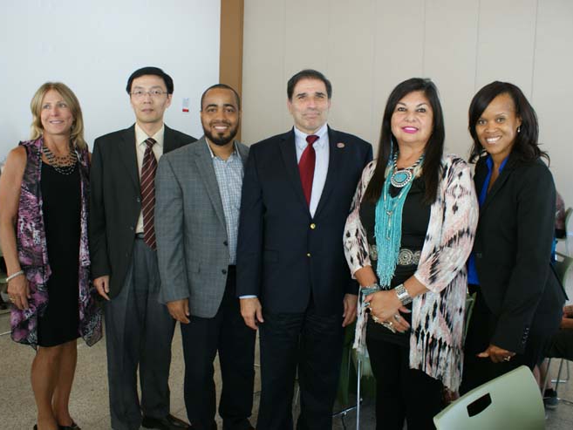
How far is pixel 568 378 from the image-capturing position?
11.8ft

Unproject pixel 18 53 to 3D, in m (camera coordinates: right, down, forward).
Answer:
(-3.28, -1.98, 5.86)

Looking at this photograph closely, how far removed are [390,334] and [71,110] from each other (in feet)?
6.43

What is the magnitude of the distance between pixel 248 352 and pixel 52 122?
1577mm

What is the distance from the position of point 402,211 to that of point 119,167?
1.47m

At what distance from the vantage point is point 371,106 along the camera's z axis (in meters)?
9.10

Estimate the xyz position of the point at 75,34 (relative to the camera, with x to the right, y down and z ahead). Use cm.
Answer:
(-282, -241, 638)

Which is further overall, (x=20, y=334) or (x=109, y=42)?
(x=109, y=42)

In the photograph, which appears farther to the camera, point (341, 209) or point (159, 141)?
point (159, 141)

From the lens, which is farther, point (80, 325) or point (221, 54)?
point (221, 54)

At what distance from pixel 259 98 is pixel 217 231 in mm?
8062

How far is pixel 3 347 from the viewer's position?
3.94 metres

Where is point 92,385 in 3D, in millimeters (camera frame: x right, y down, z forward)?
(-1337, 1175, 3284)

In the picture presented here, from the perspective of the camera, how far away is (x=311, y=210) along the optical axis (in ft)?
7.18

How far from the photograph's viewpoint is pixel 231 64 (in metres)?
9.56

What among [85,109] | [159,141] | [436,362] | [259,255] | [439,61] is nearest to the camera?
[436,362]

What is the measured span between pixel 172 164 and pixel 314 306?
98cm

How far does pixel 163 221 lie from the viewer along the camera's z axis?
91.4 inches

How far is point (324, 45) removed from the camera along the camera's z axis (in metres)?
9.31

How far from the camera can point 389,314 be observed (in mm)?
1923

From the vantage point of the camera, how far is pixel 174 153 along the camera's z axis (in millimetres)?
2379

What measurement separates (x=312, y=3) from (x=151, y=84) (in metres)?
7.72

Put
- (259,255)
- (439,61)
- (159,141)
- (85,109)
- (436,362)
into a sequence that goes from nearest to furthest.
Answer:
(436,362) → (259,255) → (159,141) → (85,109) → (439,61)
